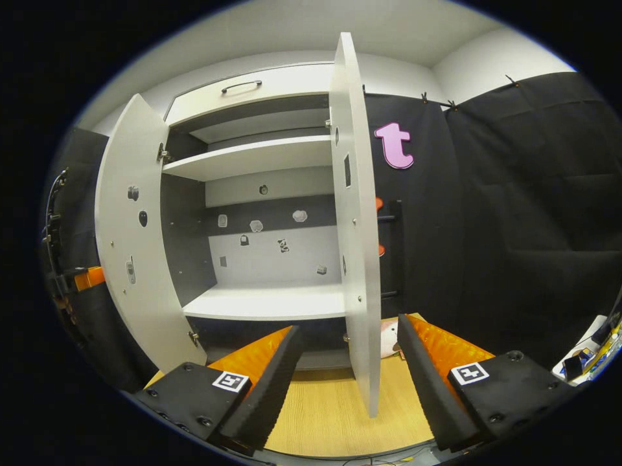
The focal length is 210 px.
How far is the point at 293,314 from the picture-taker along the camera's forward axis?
19.1cm

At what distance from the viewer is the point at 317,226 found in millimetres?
271

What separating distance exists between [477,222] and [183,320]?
0.53m

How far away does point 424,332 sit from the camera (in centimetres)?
9.5

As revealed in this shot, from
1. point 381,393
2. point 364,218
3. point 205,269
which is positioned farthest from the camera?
point 205,269

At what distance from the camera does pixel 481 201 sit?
1.013ft

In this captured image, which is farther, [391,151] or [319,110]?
[391,151]

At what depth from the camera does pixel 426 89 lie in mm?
402

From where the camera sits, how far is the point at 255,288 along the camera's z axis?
26.9 centimetres

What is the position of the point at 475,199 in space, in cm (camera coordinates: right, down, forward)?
(33.2, -8.3, 32.4)

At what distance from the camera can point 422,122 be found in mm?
347

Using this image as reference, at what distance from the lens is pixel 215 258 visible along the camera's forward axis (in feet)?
0.95

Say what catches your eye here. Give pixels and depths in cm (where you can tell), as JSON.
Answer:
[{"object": "wooden floor", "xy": [324, 413]}, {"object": "pale plush toy", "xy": [389, 334], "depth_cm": 25.4}]

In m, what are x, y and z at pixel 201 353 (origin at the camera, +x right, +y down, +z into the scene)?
(-0.157, 0.177, 0.208)

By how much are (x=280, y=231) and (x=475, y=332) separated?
48.8 cm

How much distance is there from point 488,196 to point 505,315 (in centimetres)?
28.4

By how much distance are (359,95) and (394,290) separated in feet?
1.31

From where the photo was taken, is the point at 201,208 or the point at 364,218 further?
the point at 201,208
